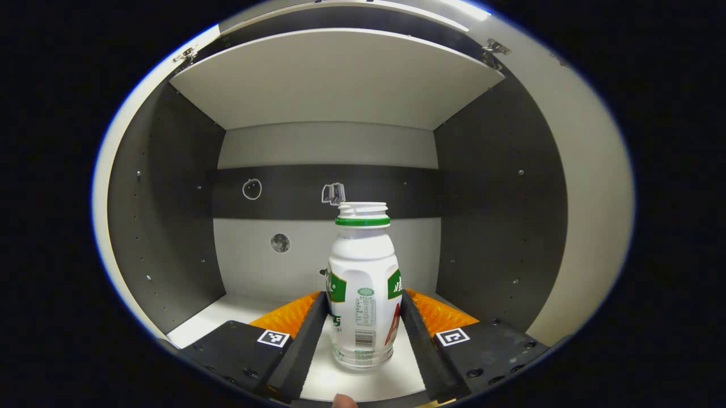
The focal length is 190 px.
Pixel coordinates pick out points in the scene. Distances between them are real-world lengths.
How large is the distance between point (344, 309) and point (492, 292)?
9.28 inches

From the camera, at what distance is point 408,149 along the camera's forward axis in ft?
1.219

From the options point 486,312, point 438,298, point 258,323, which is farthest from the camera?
point 438,298

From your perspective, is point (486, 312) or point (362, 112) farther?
point (362, 112)

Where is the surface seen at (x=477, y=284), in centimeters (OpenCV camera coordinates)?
(19.1, 14.8, 23.2)

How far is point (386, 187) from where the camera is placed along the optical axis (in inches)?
14.11

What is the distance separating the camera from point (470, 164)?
26.6 cm

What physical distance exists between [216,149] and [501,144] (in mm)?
531

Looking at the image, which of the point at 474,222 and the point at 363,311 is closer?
the point at 363,311

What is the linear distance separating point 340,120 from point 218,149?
28.8 cm

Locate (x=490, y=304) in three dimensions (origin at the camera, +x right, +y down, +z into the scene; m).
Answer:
(0.197, 0.171, 0.187)

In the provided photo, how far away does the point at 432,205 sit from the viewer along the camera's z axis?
373mm

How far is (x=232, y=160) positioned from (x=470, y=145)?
0.472m

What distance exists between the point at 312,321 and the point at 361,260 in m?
0.058

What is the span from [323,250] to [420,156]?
304mm

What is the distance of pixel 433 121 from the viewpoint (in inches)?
13.22

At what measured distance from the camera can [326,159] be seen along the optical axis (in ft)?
1.123

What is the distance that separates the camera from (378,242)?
4.58 inches

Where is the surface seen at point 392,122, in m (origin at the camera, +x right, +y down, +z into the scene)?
(0.065, -0.211, 0.355)

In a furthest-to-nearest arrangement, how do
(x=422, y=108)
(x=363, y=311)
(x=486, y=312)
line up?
(x=422, y=108)
(x=486, y=312)
(x=363, y=311)

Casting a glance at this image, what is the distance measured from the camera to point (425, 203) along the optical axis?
371mm

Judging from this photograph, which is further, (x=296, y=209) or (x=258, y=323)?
(x=296, y=209)

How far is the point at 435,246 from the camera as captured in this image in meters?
0.368
